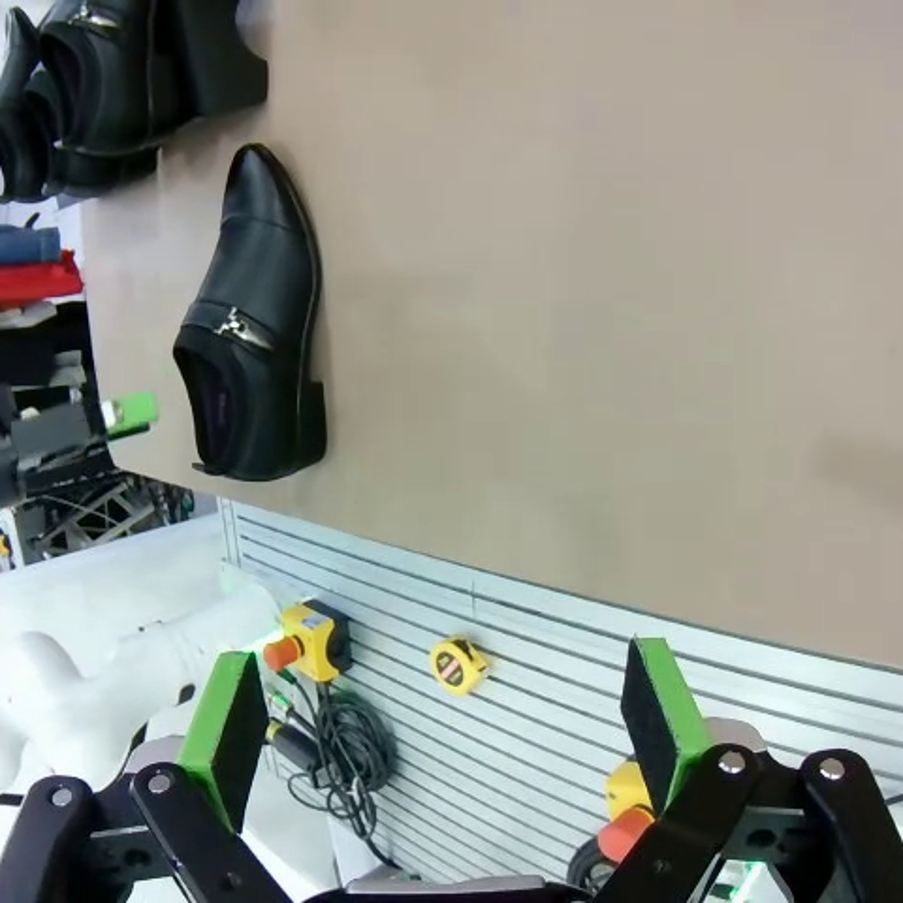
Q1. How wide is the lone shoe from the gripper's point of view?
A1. 4.1 inches

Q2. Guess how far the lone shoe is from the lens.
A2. 19.2 inches

